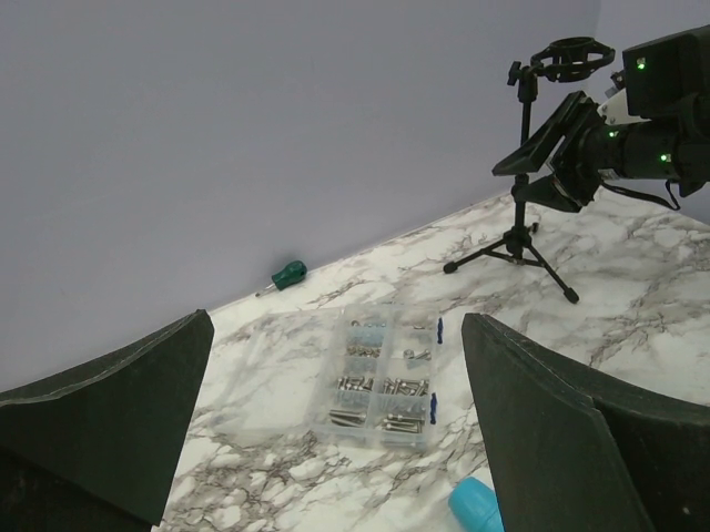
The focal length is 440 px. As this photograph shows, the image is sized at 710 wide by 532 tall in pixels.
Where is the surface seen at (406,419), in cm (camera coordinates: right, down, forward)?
(5.6, 17.0, 49.6)

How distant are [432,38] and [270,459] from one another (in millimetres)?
630

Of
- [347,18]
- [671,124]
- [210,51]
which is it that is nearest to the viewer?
[671,124]

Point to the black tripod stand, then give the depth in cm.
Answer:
[519, 213], 62.5 cm

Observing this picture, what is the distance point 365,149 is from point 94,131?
380mm

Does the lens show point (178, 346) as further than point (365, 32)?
No

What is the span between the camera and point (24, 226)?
555 mm

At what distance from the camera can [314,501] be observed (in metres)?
0.450

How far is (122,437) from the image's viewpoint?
9.4cm

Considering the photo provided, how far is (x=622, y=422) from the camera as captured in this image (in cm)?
6.1

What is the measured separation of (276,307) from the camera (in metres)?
0.706

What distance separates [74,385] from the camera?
86mm

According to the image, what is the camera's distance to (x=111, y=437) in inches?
3.53

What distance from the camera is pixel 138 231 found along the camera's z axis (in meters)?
0.617

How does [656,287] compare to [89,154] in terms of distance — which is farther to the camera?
[656,287]

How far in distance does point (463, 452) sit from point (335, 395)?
16.8 centimetres

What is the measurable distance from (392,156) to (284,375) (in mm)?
396

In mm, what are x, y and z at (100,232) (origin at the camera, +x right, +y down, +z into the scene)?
(-356, -54, 596)
